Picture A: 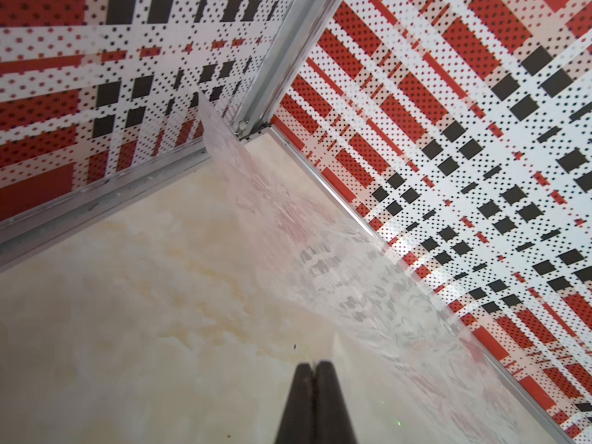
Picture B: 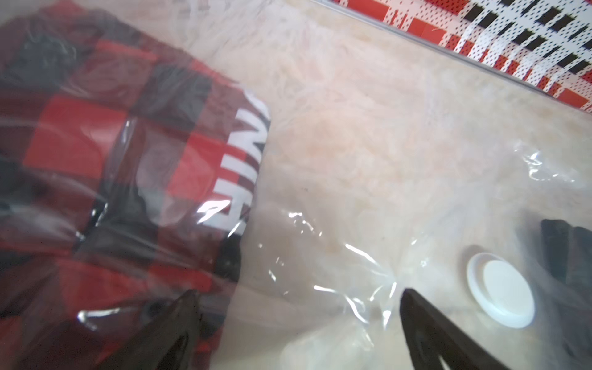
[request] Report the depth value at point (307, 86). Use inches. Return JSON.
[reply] {"estimate_in": 8.4}
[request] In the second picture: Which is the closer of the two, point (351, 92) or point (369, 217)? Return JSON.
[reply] {"estimate": "point (369, 217)"}
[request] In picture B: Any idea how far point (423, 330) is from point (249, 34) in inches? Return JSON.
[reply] {"estimate_in": 10.5}
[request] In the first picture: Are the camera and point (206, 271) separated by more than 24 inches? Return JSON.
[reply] {"estimate": false}
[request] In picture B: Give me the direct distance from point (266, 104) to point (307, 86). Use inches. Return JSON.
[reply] {"estimate_in": 2.0}
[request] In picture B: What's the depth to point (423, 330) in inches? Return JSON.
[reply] {"estimate_in": 3.1}
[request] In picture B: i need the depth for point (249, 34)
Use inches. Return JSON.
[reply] {"estimate_in": 8.7}
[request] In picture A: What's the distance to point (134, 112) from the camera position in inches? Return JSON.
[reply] {"estimate_in": 10.8}
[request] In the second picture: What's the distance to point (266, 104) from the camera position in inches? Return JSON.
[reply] {"estimate_in": 7.5}
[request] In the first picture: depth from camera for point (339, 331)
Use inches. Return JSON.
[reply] {"estimate_in": 12.8}
